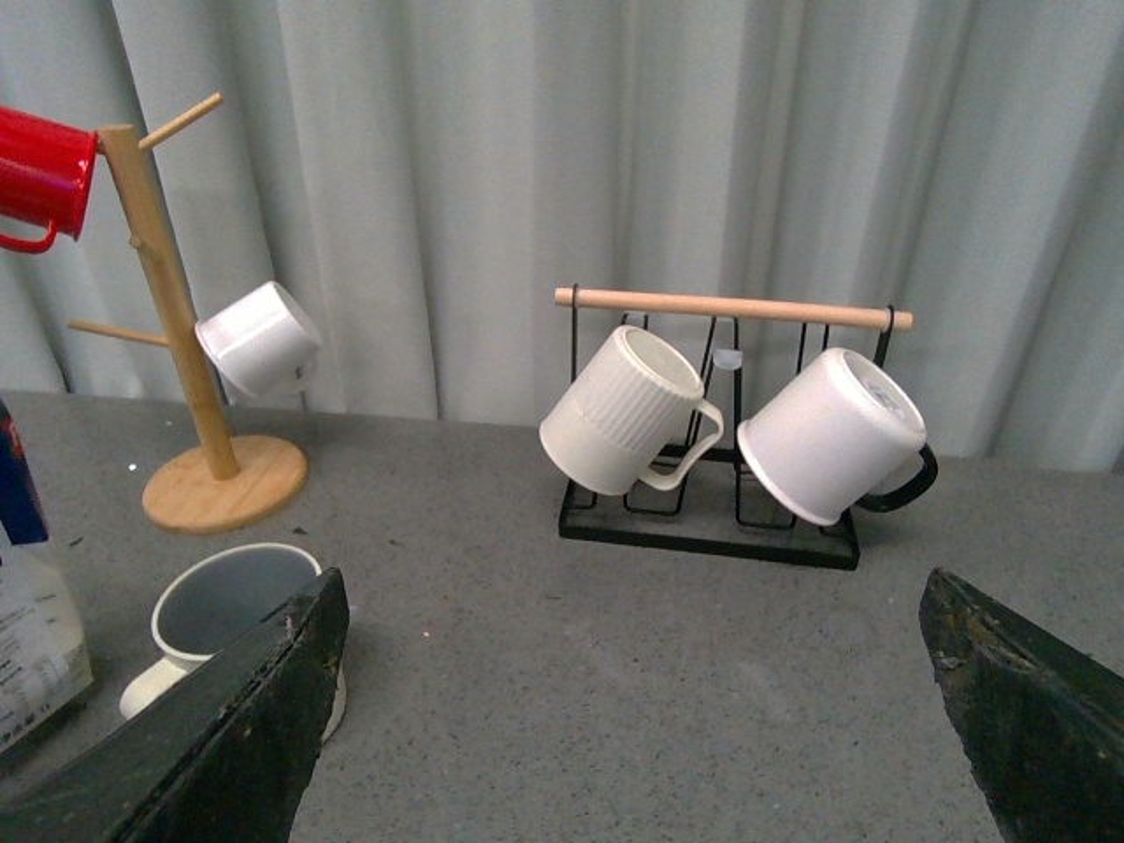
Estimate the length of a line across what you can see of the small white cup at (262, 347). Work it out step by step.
Actual size: about 7.5 cm
Edge pixels: (222, 371), (310, 320)
Size in pixels = sqrt((310 - 222)^2 + (371 - 320)^2) = 102 px
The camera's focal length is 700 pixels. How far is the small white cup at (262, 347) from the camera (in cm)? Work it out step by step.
Distance from the camera = focal length * actual size / size in pixels = 700 * 7.5 / 102 = 51.5 cm
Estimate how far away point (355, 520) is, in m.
0.564
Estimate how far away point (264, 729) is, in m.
0.076
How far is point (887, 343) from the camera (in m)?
0.479
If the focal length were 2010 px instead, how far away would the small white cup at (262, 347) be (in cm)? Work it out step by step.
Distance from the camera = focal length * actual size / size in pixels = 2010 * 7.5 / 102 = 147.8 cm
